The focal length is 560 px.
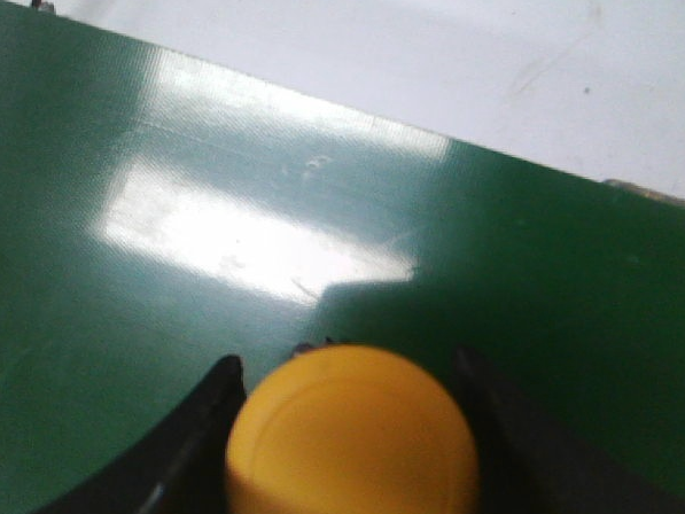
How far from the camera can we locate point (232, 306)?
16.1cm

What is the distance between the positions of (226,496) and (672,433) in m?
0.131

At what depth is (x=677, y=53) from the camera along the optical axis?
23.4 cm

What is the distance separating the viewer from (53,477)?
159mm

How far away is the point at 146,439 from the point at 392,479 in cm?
3.4

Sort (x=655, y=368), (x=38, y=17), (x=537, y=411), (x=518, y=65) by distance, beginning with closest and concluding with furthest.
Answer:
(x=537, y=411) → (x=655, y=368) → (x=38, y=17) → (x=518, y=65)

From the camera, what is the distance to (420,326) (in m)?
0.157

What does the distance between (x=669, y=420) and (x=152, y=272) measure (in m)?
0.147

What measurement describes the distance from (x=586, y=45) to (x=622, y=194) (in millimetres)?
110

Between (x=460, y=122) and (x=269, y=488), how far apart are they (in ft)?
0.625

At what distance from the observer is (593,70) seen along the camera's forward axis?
9.26 inches

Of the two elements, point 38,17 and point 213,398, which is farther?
point 38,17

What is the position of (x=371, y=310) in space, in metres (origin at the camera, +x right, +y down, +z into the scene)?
(0.008, 0.015, 0.158)

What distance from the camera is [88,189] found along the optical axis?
0.550ft

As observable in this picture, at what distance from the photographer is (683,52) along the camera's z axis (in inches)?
9.21

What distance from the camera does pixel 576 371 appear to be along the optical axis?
6.04 inches

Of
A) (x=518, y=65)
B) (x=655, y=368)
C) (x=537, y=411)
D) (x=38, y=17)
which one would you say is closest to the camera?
(x=537, y=411)

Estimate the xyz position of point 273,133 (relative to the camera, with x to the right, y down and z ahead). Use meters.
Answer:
(-0.020, -0.036, 0.166)

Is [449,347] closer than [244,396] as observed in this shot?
No

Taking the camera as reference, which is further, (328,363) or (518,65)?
(518,65)

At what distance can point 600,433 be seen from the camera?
0.151 metres

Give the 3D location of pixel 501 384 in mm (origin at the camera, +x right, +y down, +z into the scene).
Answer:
(28, 22, 99)

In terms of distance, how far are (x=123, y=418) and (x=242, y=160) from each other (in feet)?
0.263
